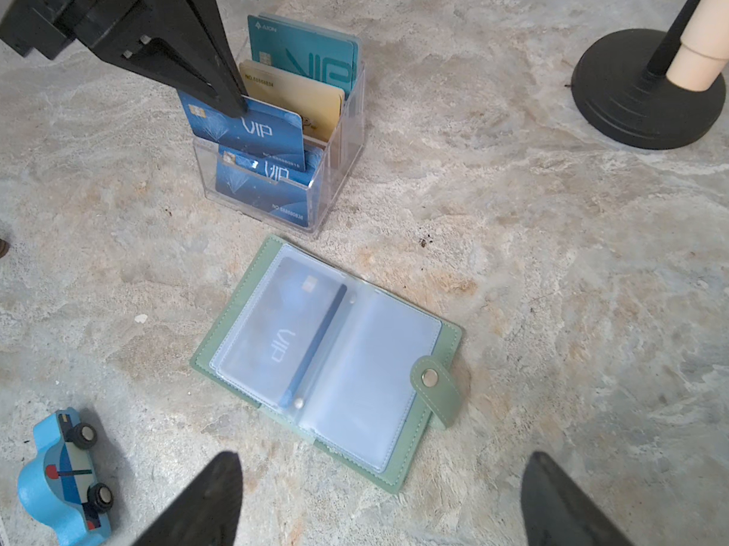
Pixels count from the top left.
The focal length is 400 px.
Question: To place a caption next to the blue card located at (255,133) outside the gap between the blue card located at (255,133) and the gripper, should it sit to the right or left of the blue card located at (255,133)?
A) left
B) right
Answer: A)

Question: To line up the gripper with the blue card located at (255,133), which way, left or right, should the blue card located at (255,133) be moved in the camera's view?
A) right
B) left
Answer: A)

